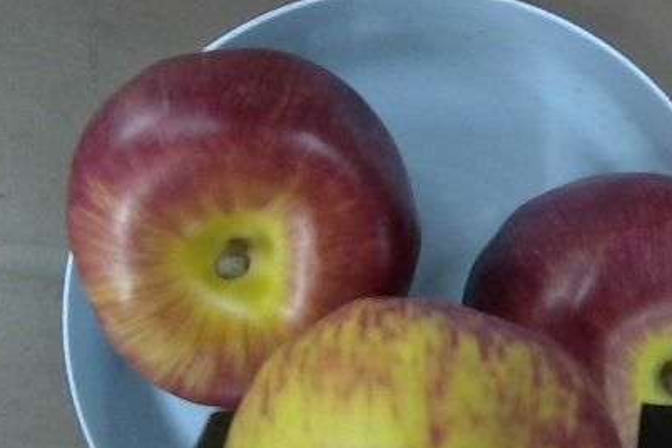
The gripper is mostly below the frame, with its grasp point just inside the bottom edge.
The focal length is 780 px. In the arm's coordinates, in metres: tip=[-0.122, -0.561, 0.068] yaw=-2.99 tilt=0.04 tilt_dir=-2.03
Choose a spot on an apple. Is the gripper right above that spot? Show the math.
Apple: pixel (241, 203)
Where the gripper would land: (421, 341)
Error right in the image ~ -0.039 m
Error up in the image ~ 0.051 m
Image right, in the arm's axes = (cos(yaw), sin(yaw)) = (cos(-2.99), sin(-2.99)) = (-0.989, -0.151)
Image up, in the arm's axes = (-sin(yaw), cos(yaw)) = (0.151, -0.989)
Move = error right * image right + error up * image up = -0.039 * (-0.989, -0.151) + 0.051 * (0.151, -0.989) = (0.046, -0.045) m
New position = tip + move = (-0.122, -0.561) + (0.046, -0.045) = (-0.076, -0.606) m
Distance to move = sqrt(0.046**2 + (-0.045)**2) = 0.064 m
Lined up (within 0.02 m)? 0.064 >= 0.02, so no
